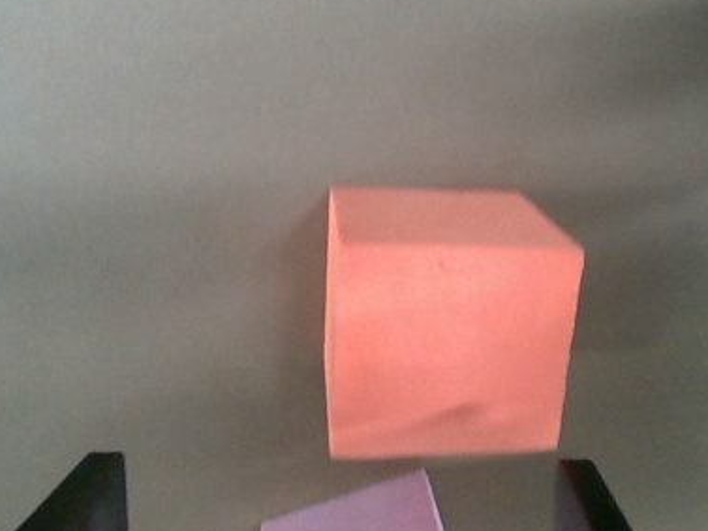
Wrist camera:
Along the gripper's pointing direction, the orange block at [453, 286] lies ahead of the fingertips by 2.0 cm.
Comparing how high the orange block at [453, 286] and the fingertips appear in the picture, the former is higher.
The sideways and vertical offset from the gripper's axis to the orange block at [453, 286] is 2.7 cm right and 4.4 cm up.
